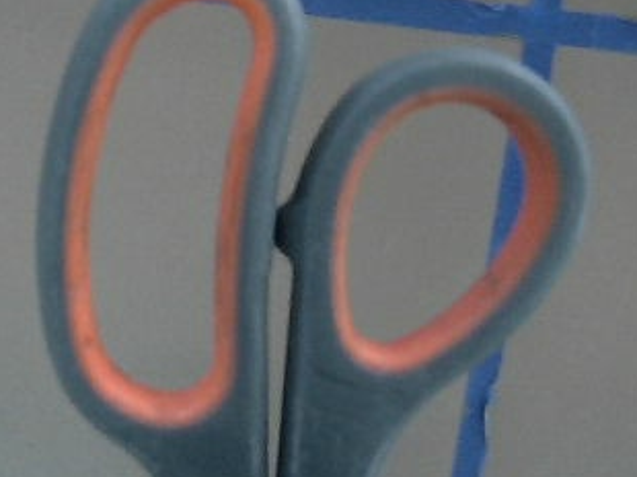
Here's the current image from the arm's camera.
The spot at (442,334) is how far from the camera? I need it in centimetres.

14.6 cm or so.

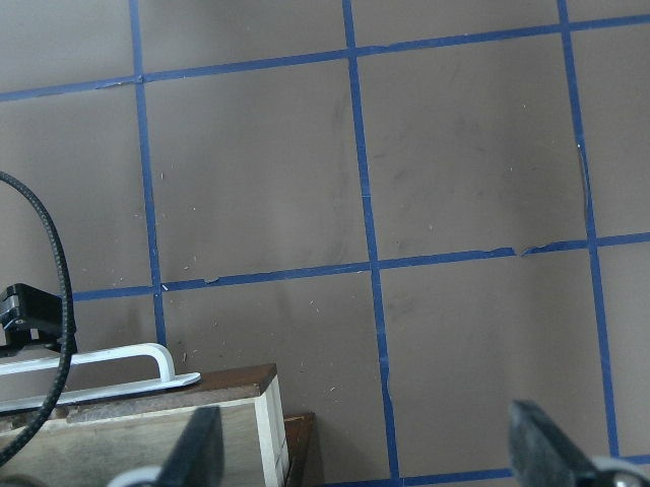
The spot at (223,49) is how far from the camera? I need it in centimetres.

53.2 cm or so.

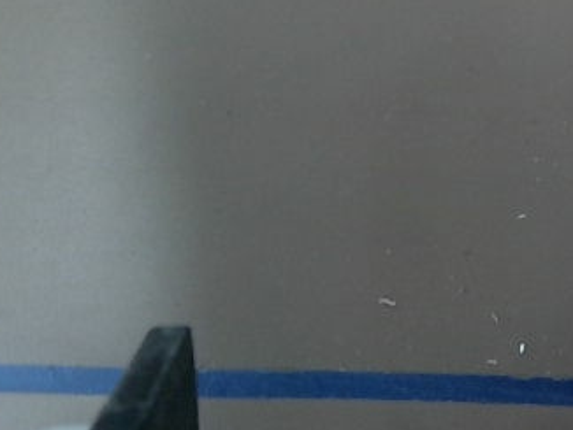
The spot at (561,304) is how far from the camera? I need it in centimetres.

24.8 cm or so.

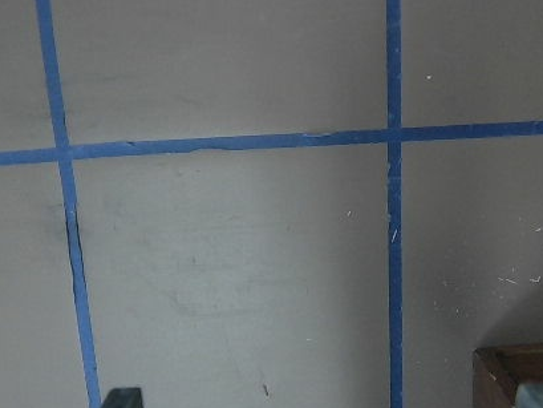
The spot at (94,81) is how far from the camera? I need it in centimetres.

44.9 cm or so.

